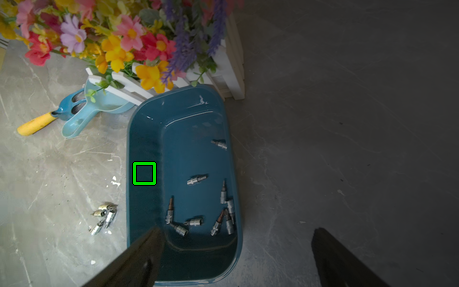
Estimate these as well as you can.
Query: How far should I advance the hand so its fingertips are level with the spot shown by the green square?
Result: Something like 16 cm.
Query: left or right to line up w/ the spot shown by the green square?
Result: The spot shown by the green square? left.
